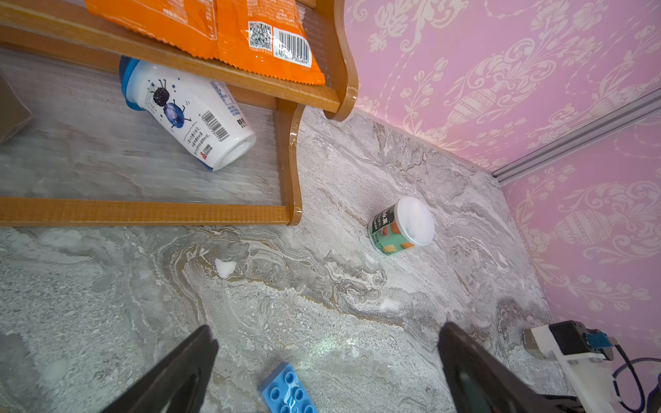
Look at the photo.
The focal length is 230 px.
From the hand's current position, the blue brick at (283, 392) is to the left.
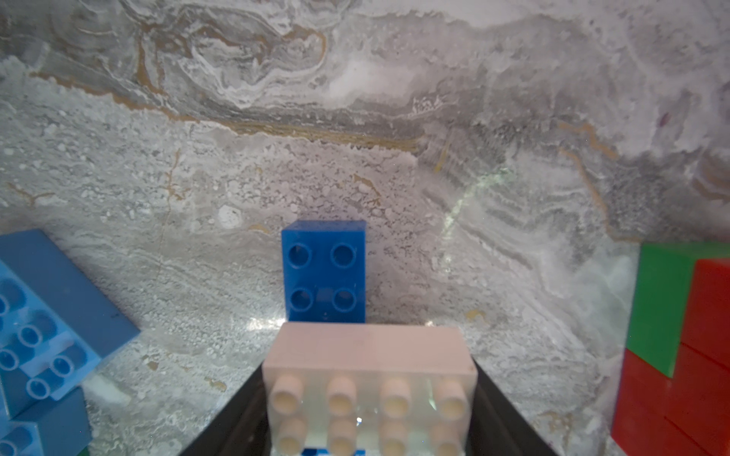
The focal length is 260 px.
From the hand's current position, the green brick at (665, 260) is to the right.
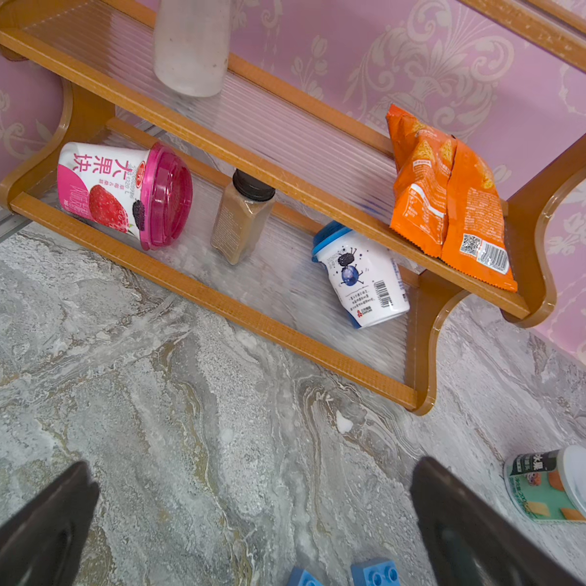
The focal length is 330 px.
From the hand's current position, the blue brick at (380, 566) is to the right.
